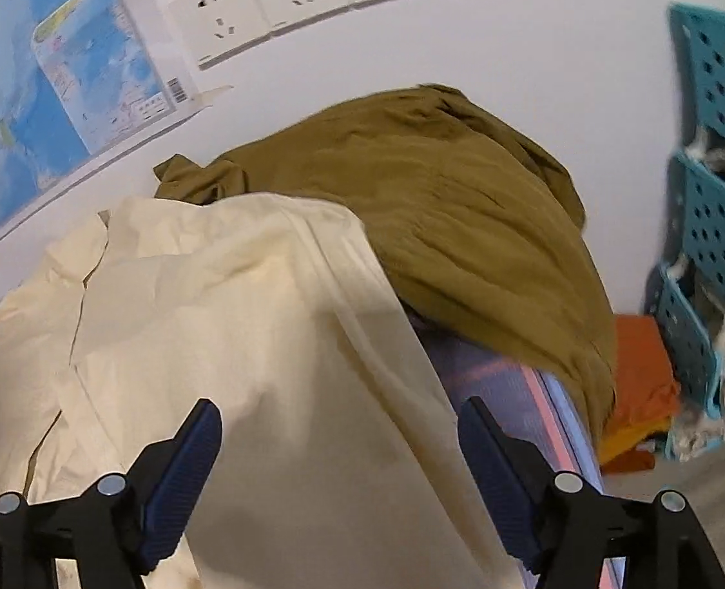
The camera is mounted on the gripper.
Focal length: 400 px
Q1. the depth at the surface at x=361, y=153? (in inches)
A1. 11.5

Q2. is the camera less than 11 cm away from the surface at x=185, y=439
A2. yes

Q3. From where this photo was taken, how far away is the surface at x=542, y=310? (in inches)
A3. 8.2

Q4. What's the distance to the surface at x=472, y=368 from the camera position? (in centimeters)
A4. 21.0

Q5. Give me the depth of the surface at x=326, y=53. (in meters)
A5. 0.308

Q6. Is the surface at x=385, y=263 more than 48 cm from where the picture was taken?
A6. no

